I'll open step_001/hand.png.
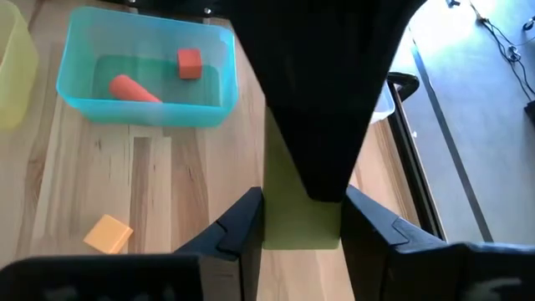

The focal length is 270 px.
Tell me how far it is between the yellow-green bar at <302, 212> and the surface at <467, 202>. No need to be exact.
77 inches
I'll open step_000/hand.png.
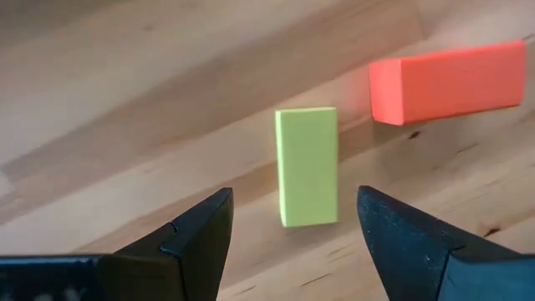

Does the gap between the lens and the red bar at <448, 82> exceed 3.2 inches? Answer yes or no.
Yes
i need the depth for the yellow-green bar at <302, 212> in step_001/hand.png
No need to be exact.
4 inches
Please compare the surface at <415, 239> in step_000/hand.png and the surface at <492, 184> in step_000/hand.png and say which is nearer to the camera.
The surface at <415, 239> in step_000/hand.png
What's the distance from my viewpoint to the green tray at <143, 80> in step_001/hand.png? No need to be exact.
15 inches
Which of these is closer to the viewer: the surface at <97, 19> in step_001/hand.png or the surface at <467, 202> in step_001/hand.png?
The surface at <97, 19> in step_001/hand.png
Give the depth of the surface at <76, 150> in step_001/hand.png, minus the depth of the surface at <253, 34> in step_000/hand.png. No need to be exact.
7 inches
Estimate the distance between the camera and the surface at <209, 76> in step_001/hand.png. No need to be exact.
16 inches
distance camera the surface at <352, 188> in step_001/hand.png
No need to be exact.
4 inches
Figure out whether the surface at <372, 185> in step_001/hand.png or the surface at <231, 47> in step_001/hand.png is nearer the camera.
The surface at <231, 47> in step_001/hand.png
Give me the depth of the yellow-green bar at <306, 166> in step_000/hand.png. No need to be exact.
5 inches
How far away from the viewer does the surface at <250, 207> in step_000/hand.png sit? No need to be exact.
6 inches
